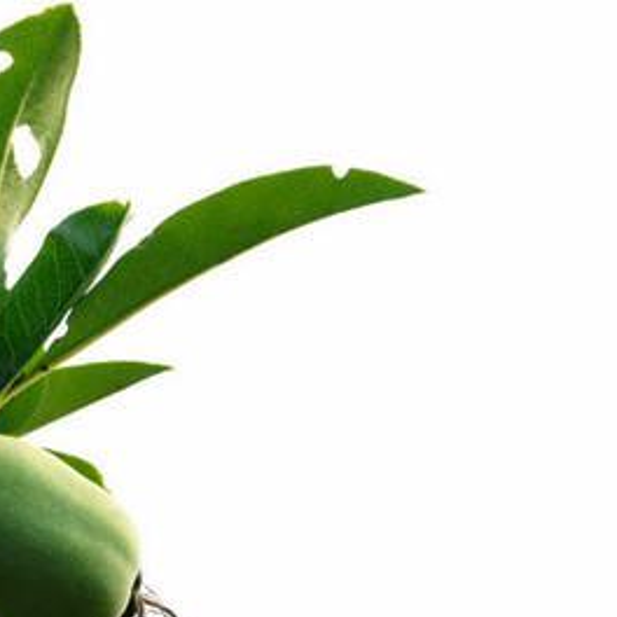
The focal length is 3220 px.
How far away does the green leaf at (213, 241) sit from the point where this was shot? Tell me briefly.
Approximately 599 mm.
